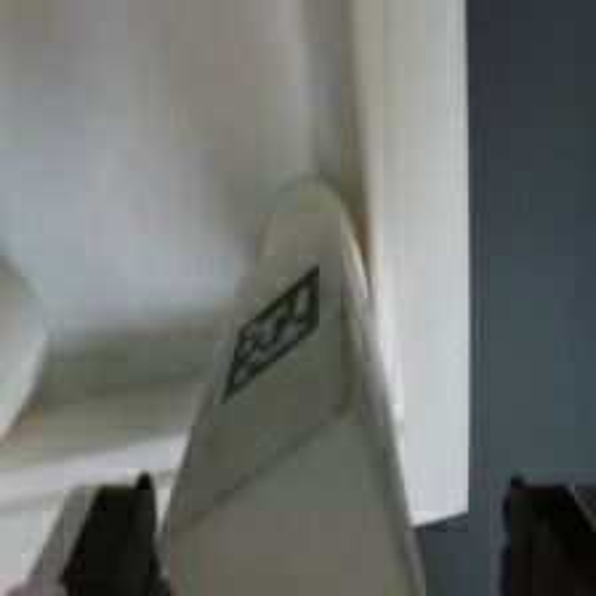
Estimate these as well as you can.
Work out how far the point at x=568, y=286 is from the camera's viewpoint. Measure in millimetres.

About 152 millimetres.

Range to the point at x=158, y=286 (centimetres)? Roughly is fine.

That's 15 centimetres.

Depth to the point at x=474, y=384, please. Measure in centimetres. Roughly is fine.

Approximately 16 centimetres.

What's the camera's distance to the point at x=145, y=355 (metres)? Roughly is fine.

Roughly 0.16 metres.

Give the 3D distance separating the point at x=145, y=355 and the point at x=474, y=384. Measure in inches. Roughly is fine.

Straight line: 5 inches.

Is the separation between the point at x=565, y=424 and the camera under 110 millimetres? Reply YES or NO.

NO

